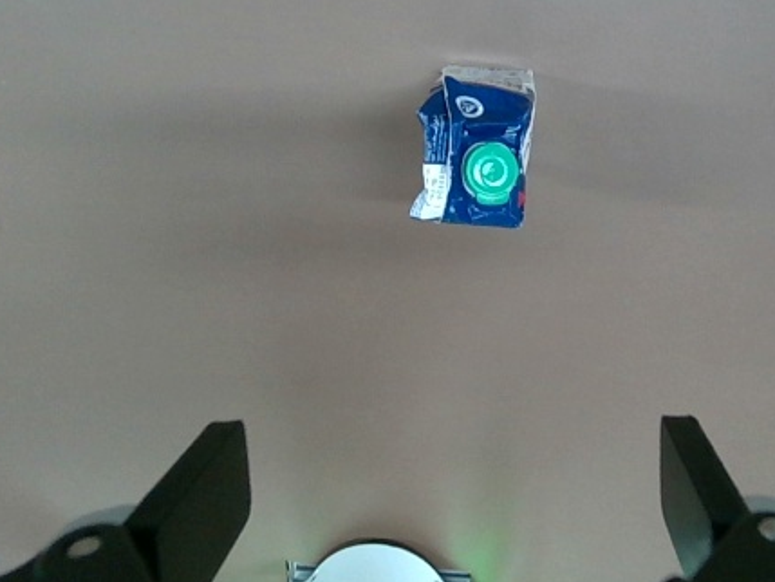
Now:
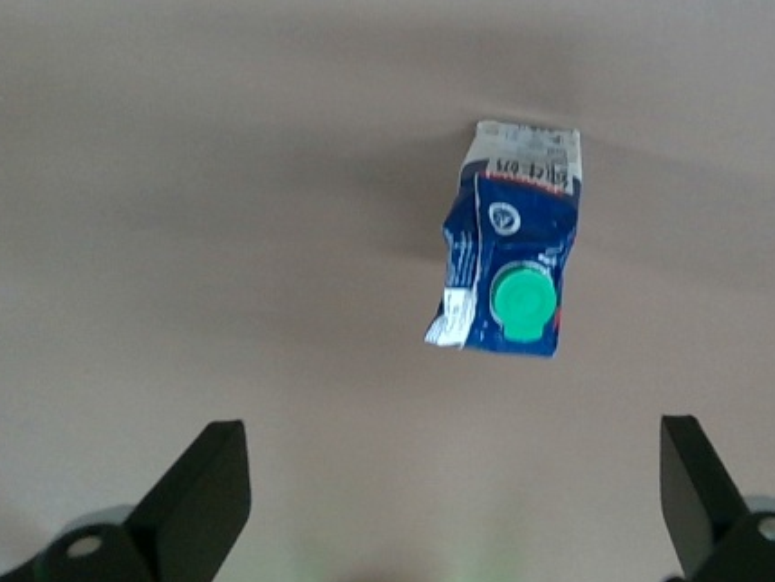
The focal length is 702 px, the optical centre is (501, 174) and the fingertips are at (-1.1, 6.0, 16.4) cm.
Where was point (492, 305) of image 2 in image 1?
[464, 178]
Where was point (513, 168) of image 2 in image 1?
[475, 80]
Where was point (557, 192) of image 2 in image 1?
[513, 91]
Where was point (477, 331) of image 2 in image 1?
[453, 206]
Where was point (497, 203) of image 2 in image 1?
[463, 96]
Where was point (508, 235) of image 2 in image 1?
[474, 118]
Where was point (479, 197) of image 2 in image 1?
[447, 91]
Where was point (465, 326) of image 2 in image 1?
[442, 198]
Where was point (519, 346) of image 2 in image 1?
[490, 214]
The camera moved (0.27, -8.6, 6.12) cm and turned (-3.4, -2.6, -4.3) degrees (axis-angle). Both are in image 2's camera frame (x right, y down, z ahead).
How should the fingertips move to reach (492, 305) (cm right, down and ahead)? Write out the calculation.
Match in image 1: (464, 178)
Lens distortion: small
Without the rotation = (464, 178) rotated by (3.4, 2.6, 4.3) degrees = (497, 135)
Shift in y = 135 − 305 = -170 px
Pixels from centre = 135 − 174 = -39 px
Depth = (focal length × move down − pixels from centre × move ahead) / shift = (702 × (-8.6) − (-39) × 6.12) / (-170) = (-6037.2 − (-238.68)) / (-170) = -5798.52 / (-170) = 34.1 cm
Right of the camera = (x − centre x) × depth / focal length = (492 − 501) × 34.1 / 702 = -0.4 cm
Down from the camera = (y − centre y) × depth / focal length = (305 − 174) × 34.1 / 702 = 6.4 cm
Offset = (right, down, depth) − fingertips = (-0.4, 6.4, 34.1) − (-1.1, 6.0, 16.4) = (0.7, 0.4, 17.7) cm
Between the fingers? no
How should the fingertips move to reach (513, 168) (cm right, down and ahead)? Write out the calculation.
Match in image 1: (475, 80)
Lens distortion: small
Without the rotation = (475, 80) rotated by (3.4, 2.6, 4.3) degrees = (516, 37)
Shift in y = 37 − 168 = -131 px
Pixels from centre = 37 − 174 = -137 px
Depth = (focal length × move down − pixels from centre × move ahead) / shift = (702 × (-8.6) − (-137) × 6.12) / (-131) = (-6037.2 − (-838.44)) / (-131) = -5198.76 / (-131) = 39.7 cm
Right of the camera = (x − centre x) × depth / focal length = (513 − 501) × 39.7 / 702 = 0.7 cm
Down from the camera = (y − centre y) × depth / focal length = (168 − 174) × 39.7 / 702 = -0.3 cm
Offset = (right, down, depth) − fingertips = (0.7, -0.3, 39.7) − (-1.1, 6.0, 16.4) = (1.8, -6.3, 23.3) cm
Between the fingers? no
